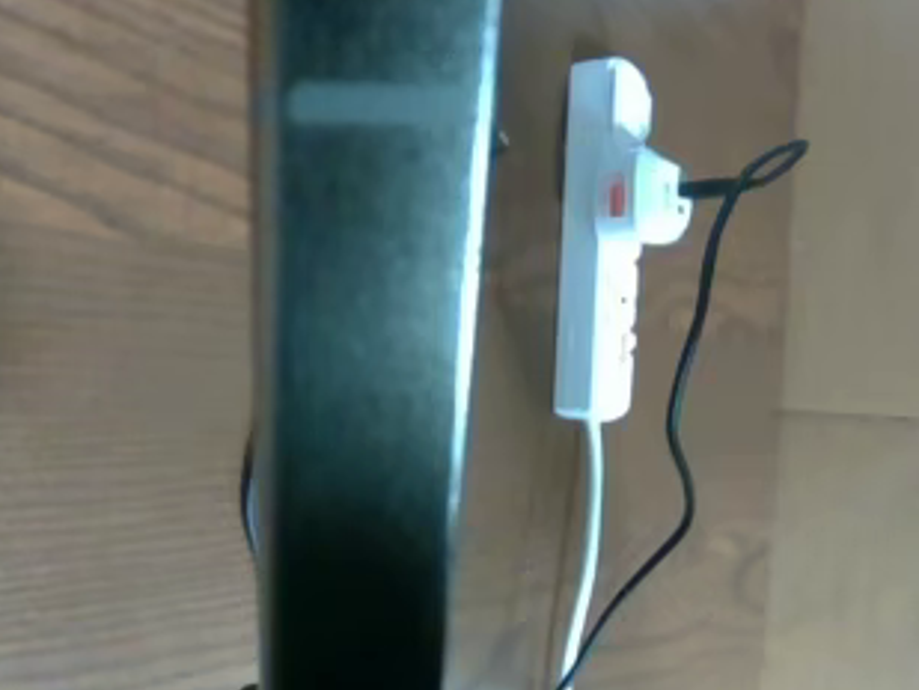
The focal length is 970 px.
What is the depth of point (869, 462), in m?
0.848
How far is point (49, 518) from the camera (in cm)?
31.0
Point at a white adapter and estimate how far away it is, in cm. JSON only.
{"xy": [623, 206], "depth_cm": 51.0}
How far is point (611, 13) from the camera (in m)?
0.586
